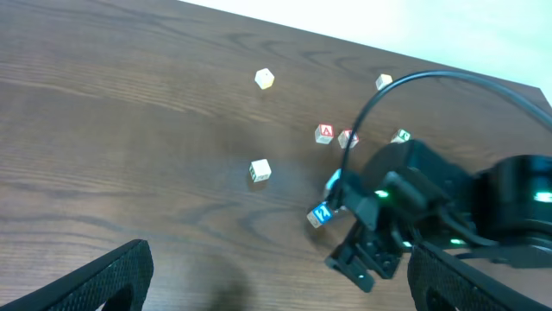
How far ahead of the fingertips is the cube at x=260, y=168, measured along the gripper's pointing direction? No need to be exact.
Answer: 38 cm
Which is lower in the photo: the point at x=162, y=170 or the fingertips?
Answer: the fingertips
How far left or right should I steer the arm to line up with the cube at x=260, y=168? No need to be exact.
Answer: left by 3 cm
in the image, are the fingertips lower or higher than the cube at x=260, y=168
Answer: lower
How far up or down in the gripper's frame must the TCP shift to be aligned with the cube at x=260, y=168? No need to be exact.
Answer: down by 18 cm
